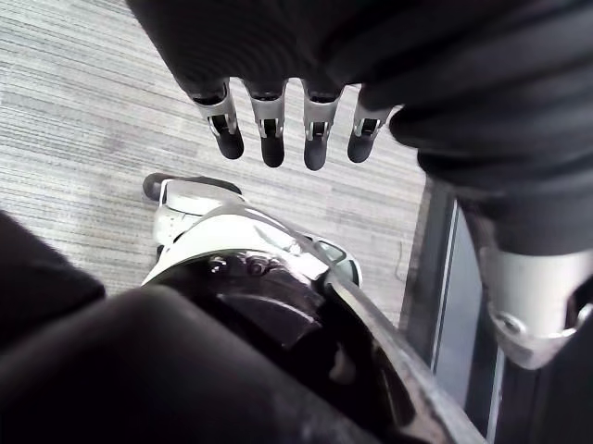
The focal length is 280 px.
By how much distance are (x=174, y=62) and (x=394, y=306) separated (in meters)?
0.768

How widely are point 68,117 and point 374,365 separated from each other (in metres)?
0.684

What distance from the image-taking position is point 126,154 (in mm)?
557

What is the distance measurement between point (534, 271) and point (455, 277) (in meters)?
0.633

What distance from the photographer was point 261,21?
0.063 meters

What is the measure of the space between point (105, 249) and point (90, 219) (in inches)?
2.45

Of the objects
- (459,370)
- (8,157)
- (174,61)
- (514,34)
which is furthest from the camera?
(459,370)

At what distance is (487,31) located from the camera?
0.046m

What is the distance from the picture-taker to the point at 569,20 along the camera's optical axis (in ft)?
0.143

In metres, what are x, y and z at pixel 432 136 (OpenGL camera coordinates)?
(0.030, 0.023, -0.067)

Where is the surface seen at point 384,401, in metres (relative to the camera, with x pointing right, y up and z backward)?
(0.029, -0.061, -0.101)

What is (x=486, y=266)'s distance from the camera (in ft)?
0.295

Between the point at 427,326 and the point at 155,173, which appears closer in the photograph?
the point at 155,173

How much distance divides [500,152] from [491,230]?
27 mm

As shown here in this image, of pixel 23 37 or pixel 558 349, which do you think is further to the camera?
pixel 23 37

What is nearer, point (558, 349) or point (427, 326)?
point (558, 349)

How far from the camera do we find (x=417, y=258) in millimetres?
773

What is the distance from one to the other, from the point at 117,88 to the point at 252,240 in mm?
580

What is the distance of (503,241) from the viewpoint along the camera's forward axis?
78mm

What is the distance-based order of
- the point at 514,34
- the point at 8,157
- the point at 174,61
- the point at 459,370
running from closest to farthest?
the point at 514,34
the point at 174,61
the point at 8,157
the point at 459,370

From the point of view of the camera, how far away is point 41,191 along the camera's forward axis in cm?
51.1

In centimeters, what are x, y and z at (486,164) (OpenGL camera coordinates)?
(4.2, 1.5, -6.4)

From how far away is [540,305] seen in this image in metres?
0.087
